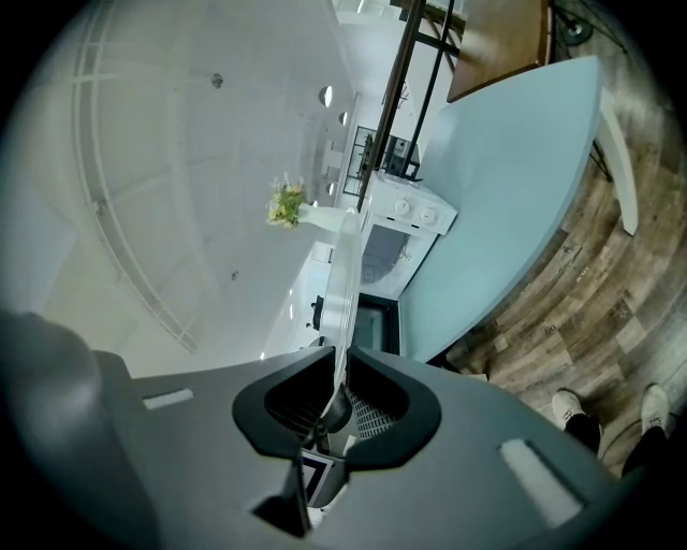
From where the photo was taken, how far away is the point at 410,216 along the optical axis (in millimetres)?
395

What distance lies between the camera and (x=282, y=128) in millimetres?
2770

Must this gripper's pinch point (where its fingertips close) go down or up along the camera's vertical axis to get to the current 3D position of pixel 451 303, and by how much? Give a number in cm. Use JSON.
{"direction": "down", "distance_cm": 3.0}

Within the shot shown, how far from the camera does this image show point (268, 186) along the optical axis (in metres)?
3.259

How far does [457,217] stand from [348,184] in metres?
6.940

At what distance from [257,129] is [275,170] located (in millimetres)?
1035

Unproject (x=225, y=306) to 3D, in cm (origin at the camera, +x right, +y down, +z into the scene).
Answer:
(-252.3, 79.3, 296.9)

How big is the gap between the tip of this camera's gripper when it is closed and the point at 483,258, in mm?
345

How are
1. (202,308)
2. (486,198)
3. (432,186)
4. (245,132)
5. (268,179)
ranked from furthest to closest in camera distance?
(268,179), (202,308), (245,132), (432,186), (486,198)

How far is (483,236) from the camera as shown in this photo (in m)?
0.278

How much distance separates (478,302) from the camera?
264 mm

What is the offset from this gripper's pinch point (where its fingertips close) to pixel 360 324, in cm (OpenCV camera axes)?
(6.4, 14.6, 45.7)

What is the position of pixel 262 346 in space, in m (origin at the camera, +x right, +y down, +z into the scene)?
(-1.575, 1.483, 2.761)

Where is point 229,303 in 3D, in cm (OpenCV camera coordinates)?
(-249.5, 73.6, 305.1)

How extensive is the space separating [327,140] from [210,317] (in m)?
5.992

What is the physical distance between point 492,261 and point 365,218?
328 mm

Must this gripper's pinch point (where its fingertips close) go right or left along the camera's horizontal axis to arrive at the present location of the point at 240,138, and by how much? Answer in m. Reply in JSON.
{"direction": "left", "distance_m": 1.778}

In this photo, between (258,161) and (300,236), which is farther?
(300,236)

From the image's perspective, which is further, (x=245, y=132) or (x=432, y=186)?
(x=245, y=132)

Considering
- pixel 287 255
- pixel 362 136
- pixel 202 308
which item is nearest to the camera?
pixel 202 308

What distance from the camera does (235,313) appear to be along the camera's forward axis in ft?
9.739

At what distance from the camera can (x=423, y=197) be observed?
36.8 centimetres

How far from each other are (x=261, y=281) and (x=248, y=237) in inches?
43.23

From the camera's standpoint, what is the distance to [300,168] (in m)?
4.007

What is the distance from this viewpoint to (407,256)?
56.9 centimetres

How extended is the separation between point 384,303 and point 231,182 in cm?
324.5

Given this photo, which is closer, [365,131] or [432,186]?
[432,186]
